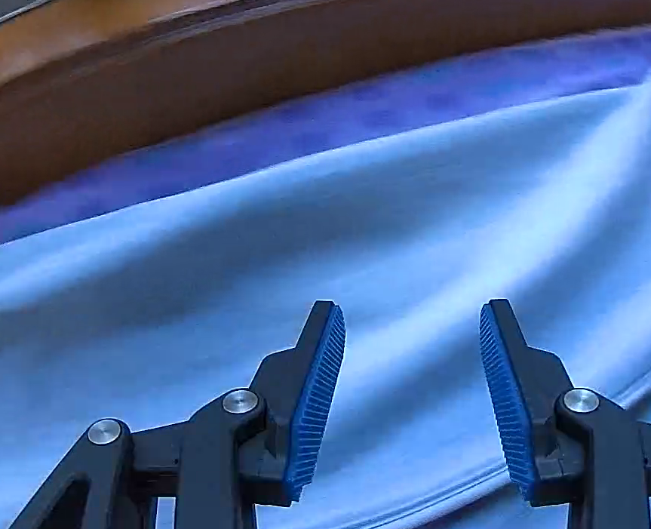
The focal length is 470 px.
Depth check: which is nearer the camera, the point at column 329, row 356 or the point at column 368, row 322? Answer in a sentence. In the comparison between the point at column 329, row 356 and the point at column 368, row 322, the closer to the camera is the point at column 329, row 356.
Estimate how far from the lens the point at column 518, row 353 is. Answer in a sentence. The z-distance from the camera to the point at column 518, row 353 is 9 cm.
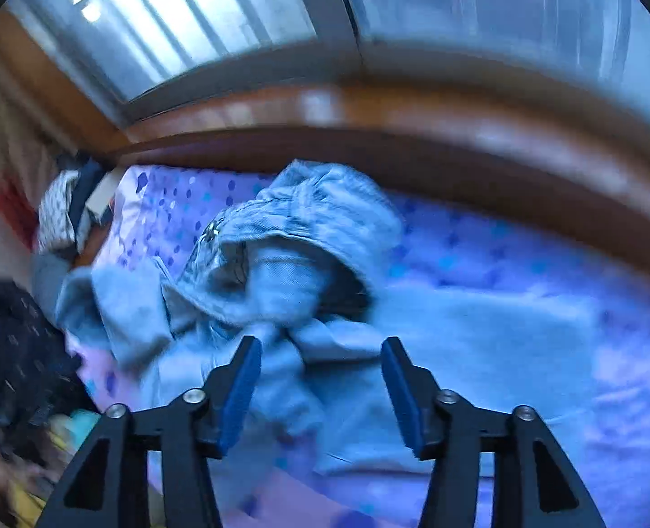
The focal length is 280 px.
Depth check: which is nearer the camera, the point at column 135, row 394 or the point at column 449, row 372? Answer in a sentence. In the comparison between the point at column 135, row 394 and the point at column 449, row 372, the closer to the camera is the point at column 449, row 372.
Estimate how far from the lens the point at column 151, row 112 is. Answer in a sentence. The z-distance from the camera to the point at column 151, row 112 is 45 cm.
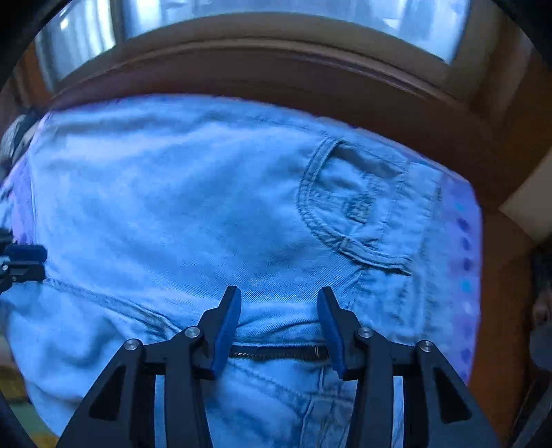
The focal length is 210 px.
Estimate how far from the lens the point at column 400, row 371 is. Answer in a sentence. The z-distance from the camera to the point at column 400, row 371 is 6 cm.
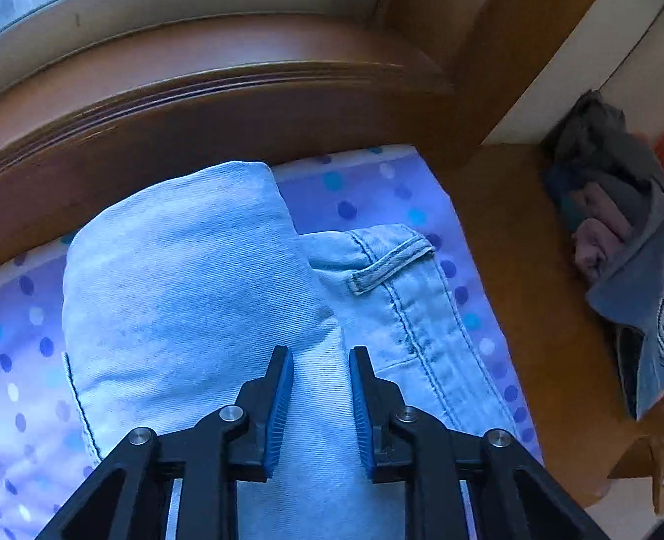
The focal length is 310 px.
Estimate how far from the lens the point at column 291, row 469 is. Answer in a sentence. The z-distance from the camera to the point at column 291, row 469 is 10 cm.
